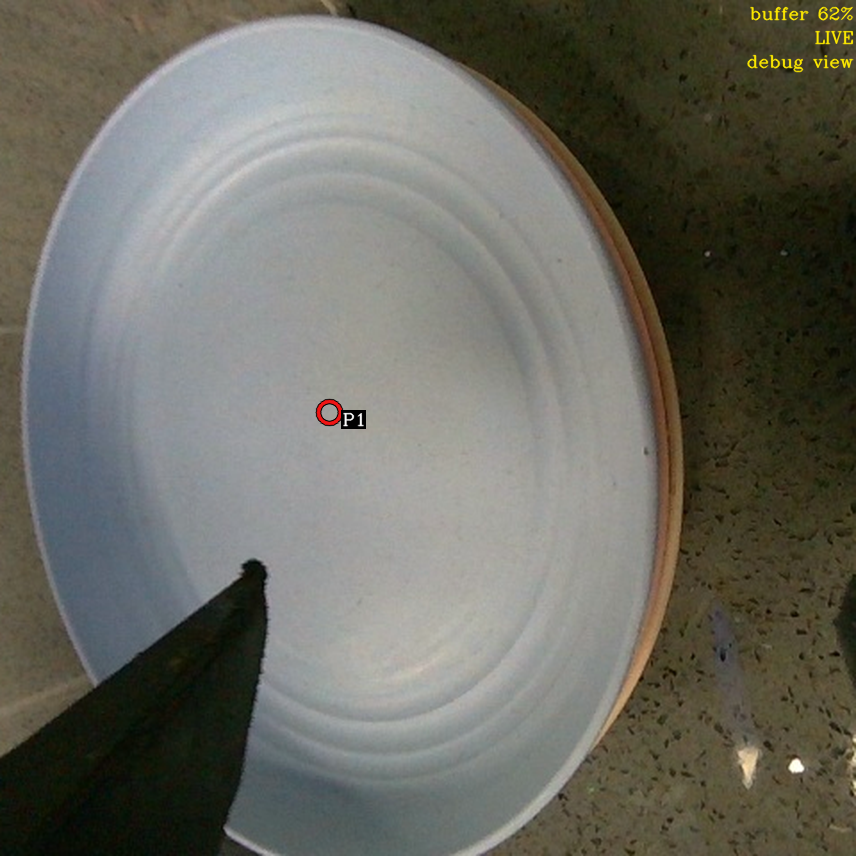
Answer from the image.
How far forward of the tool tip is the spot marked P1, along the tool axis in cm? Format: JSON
{"result_cm": 10.1}

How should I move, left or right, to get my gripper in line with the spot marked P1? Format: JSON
{"result": "left"}

